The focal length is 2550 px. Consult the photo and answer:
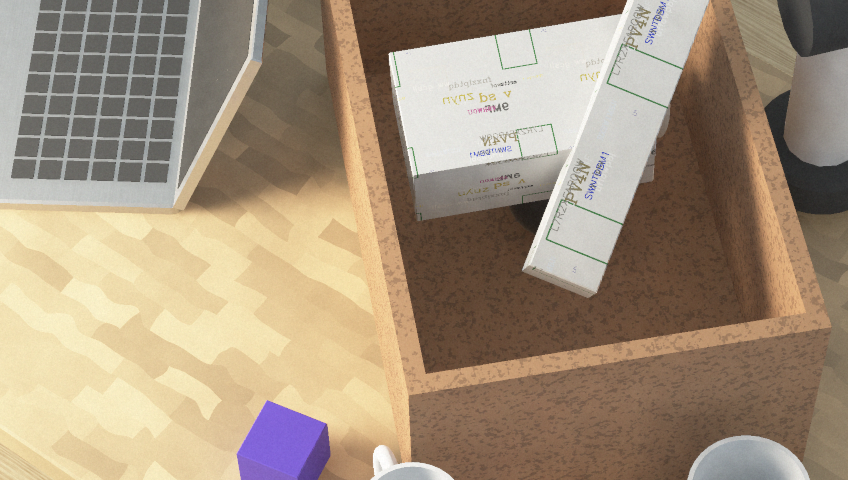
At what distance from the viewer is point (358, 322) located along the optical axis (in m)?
1.748

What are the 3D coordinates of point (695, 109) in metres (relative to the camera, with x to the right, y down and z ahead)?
(0.191, -0.092, 1.790)

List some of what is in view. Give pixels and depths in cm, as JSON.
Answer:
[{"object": "cube", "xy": [284, 446], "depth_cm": 164.5}]

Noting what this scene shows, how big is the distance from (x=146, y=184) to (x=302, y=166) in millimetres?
112

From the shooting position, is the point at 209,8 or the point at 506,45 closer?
the point at 506,45

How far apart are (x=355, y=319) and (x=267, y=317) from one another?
0.199 feet

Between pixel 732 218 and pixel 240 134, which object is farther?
pixel 240 134

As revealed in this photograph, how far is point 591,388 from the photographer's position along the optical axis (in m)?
1.551

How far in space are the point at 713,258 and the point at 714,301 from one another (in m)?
0.035

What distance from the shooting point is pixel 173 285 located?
1.768m

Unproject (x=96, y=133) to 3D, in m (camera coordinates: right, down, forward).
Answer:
(-0.235, -0.076, 1.826)

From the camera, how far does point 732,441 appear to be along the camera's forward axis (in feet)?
5.172

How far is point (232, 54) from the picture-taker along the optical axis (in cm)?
170.7

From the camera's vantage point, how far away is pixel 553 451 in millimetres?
1609

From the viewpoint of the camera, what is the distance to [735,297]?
5.741ft

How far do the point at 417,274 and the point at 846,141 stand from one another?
12.17 inches

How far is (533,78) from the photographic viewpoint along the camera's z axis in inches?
64.71
